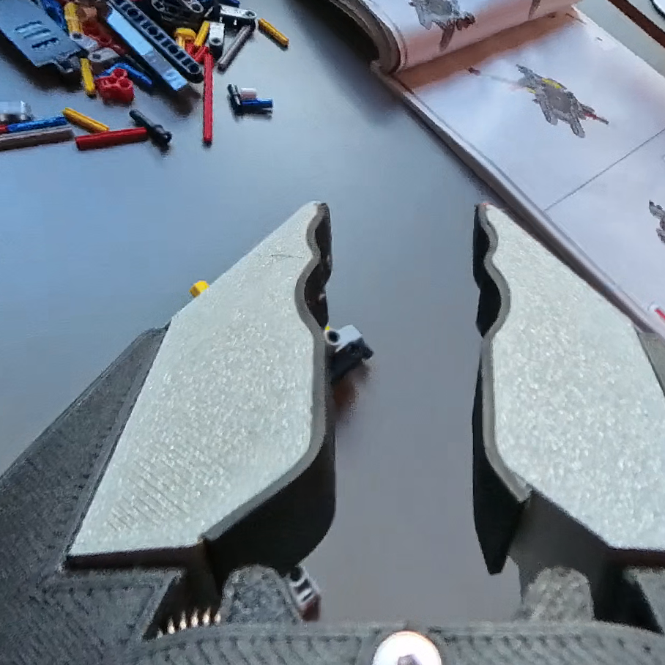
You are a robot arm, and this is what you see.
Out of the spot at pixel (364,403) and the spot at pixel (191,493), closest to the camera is the spot at pixel (191,493).
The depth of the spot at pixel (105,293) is 254 millimetres.
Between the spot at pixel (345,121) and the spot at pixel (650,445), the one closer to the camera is the spot at pixel (650,445).
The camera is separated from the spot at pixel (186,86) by 301 millimetres.
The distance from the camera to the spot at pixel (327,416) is 83 millimetres.
